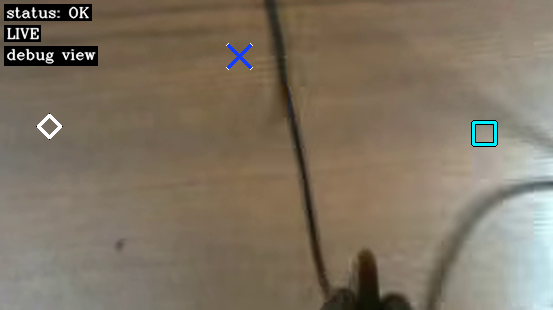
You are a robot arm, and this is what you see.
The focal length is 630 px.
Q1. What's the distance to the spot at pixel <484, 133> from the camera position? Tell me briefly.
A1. Around 10.1 in.

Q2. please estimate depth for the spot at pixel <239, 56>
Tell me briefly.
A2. 10.1 in.

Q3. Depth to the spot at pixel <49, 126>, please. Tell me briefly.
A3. About 11.0 in.

